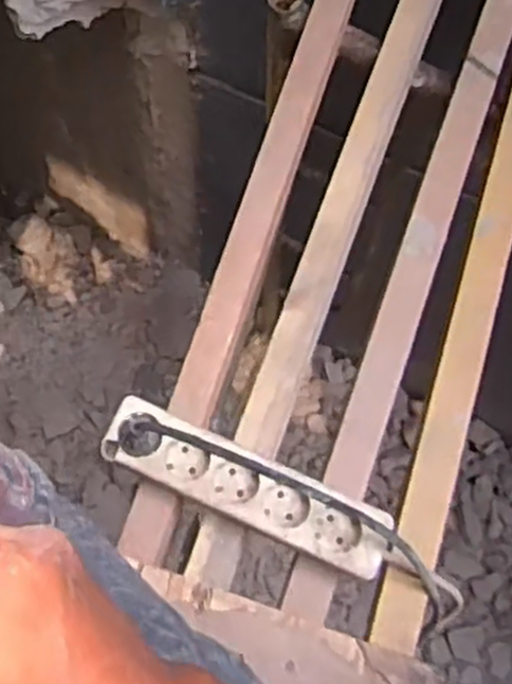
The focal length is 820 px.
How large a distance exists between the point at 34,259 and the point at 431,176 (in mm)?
2102

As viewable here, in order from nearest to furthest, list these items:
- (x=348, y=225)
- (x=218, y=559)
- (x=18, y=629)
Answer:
1. (x=18, y=629)
2. (x=218, y=559)
3. (x=348, y=225)

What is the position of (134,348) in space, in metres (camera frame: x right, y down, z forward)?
(-0.382, 0.016, 2.538)

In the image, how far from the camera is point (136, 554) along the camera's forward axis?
70.9 cm

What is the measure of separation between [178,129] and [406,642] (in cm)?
141.6

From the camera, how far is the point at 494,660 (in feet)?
7.988

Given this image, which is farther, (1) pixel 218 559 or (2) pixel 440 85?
(2) pixel 440 85

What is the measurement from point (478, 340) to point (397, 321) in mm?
74

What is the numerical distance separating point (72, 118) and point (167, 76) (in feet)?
2.014

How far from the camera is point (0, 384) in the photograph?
2509mm

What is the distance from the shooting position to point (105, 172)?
2.323 metres

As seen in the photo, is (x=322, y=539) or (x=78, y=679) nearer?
(x=78, y=679)

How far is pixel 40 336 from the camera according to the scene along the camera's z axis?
2593 millimetres

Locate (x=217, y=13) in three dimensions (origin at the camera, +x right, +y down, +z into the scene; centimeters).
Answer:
(-6.6, -55.2, 132.6)

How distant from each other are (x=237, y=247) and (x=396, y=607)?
345mm

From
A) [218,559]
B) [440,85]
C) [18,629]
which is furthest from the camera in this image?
[440,85]

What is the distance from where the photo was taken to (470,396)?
755 millimetres

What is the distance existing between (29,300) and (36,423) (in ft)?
1.458

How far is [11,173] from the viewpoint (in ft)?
8.557

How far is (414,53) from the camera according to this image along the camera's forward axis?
2.901 feet

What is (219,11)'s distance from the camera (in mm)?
1312

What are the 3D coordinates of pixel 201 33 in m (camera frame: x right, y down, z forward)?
(-0.101, -0.565, 1.447)
